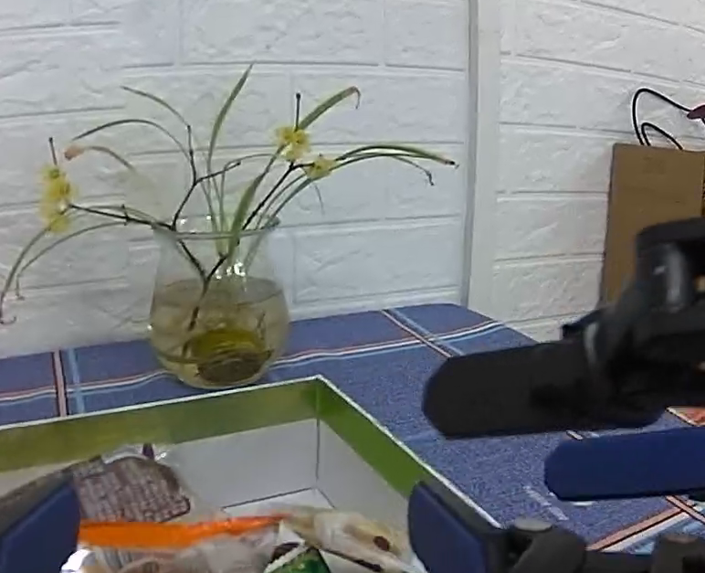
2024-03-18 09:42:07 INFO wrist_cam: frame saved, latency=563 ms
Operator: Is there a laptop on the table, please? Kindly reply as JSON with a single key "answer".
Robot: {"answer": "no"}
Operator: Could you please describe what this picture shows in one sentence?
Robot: A robot gripper is over a table with a blue striped cloth, where an open box of packaged items sits in front of a glass vase holding a plant with yellow flowers, against a white brick-patterned wall.
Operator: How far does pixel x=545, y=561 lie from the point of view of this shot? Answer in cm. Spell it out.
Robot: Nine centimetres.
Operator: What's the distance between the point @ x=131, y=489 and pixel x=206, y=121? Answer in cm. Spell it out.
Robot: Forty centimetres.
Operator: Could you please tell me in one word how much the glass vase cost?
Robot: Unknown
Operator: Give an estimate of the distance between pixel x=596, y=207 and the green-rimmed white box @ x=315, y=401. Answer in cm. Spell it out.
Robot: Fifty-six centimetres.
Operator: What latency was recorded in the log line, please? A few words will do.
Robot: 563 ms
